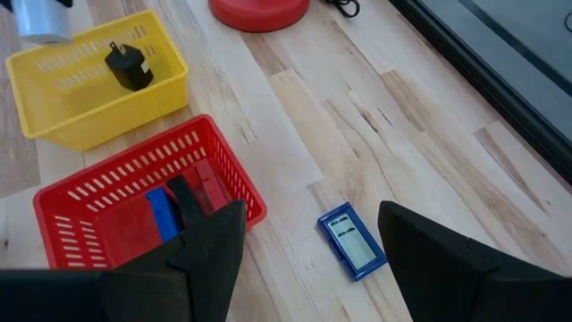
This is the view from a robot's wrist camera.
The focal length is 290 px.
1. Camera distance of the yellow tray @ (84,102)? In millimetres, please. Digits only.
334
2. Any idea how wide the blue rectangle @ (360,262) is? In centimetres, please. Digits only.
3.5
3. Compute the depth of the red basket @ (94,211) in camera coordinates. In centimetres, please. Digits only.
26.8
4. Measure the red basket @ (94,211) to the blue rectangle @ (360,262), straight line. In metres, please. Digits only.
0.247
